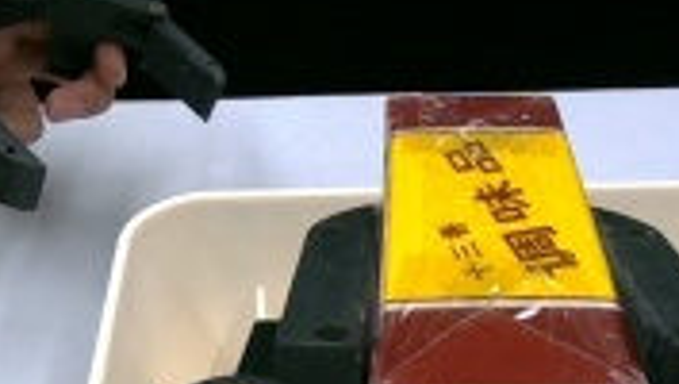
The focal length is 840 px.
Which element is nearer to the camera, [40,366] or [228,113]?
[40,366]

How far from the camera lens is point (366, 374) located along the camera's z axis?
7.9 cm

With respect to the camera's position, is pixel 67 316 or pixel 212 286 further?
pixel 67 316

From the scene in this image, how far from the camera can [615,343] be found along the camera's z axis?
7.7cm

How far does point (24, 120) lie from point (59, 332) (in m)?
0.09

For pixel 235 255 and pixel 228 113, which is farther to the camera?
pixel 228 113

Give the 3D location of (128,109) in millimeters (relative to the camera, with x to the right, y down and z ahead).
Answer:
(-124, -48, 512)

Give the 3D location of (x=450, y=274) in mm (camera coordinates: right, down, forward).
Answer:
(12, 9, 85)

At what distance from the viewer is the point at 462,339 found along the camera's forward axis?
0.255 feet

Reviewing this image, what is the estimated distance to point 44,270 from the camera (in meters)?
0.38

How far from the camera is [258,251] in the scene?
27.3 cm

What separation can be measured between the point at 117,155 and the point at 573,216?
40.1 cm

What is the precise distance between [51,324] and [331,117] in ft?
0.70

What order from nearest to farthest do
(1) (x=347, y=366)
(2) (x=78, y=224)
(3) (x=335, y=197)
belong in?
(1) (x=347, y=366)
(3) (x=335, y=197)
(2) (x=78, y=224)

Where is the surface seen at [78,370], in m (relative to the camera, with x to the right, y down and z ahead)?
(-0.101, 0.070, 0.328)

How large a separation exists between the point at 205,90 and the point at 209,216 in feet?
0.24

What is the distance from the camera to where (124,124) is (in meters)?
0.50

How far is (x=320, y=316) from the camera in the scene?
82 millimetres

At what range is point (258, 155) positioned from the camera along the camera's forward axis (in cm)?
46.6

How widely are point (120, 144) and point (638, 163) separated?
11.43 inches

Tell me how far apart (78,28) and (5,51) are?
46 millimetres

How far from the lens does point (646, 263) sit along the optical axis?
90 millimetres

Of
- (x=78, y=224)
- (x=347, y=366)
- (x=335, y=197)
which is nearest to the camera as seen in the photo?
(x=347, y=366)
